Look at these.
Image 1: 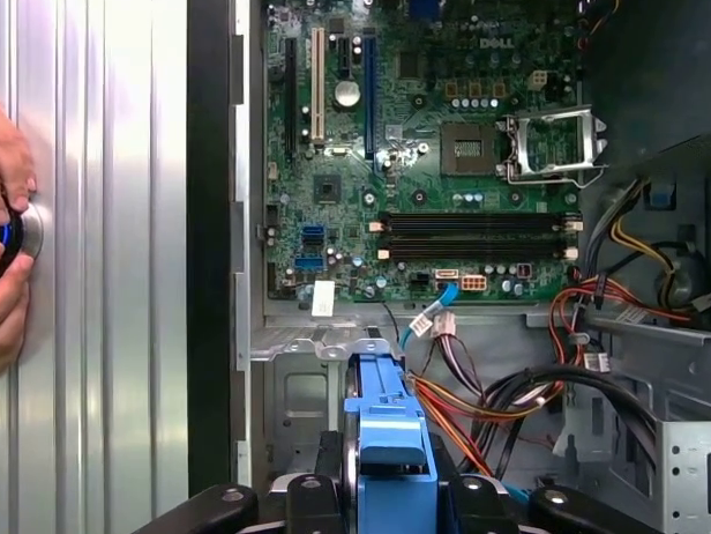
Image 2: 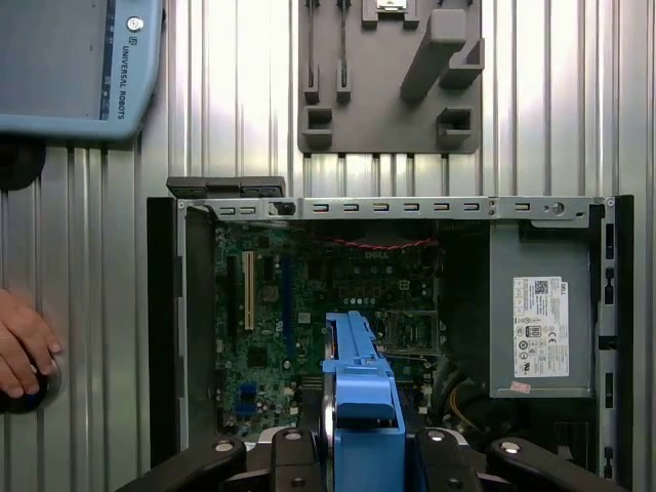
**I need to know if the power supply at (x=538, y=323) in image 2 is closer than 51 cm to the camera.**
yes

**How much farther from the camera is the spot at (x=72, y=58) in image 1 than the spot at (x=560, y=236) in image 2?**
6.9 cm

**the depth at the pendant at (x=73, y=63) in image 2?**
44.1 cm

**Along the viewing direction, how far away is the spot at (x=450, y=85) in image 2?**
45.9 cm

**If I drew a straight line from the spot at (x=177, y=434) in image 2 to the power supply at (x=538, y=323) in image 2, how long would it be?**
28.7 cm

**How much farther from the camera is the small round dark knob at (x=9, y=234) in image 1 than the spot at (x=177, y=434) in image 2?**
4.8 cm

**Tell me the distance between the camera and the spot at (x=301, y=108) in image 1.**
35.4 cm

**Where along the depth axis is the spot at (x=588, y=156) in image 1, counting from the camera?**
33.4 cm

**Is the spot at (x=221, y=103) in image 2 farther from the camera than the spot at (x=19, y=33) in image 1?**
yes

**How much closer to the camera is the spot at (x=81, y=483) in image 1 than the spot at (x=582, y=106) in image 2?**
9.6 cm

